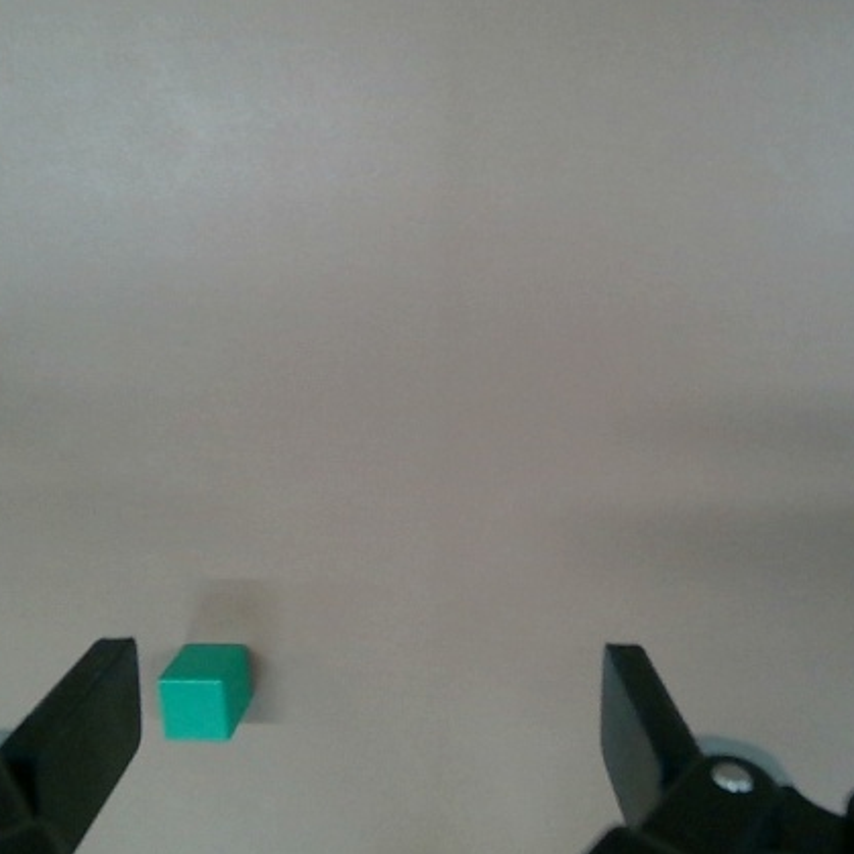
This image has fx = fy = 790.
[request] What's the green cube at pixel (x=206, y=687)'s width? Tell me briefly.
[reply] 6.6 cm or so.
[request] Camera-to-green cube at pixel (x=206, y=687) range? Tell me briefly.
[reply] I'd say 56.0 cm.
